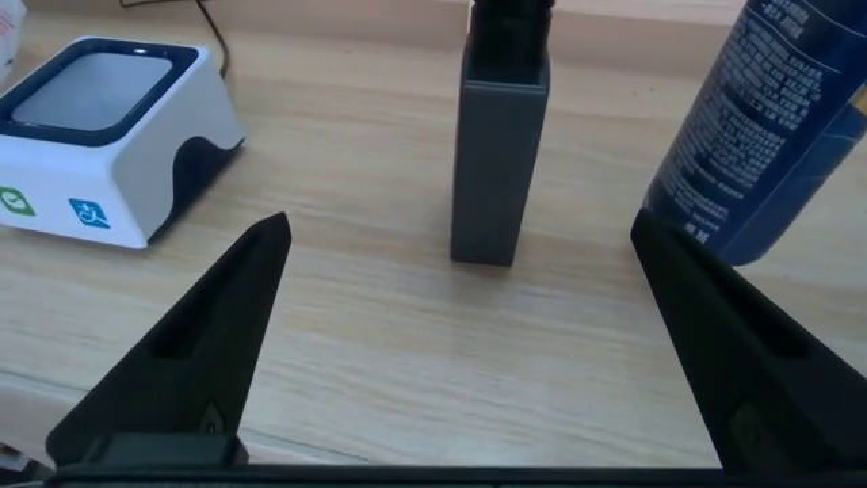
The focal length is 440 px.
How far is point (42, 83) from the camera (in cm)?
24.4
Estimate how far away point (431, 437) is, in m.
0.183
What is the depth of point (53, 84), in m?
0.245
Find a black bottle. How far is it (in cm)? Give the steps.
Position in the image: (507, 65)
Edge pixels: (458, 127), (539, 134)
Span in the image = √((539 - 458)² + (134 - 127)²) = 81 px
True span ≈ 3.2 cm
Depth = focal length × true span / span in the image = 440 × 3.2 / 81 = 17.4 cm
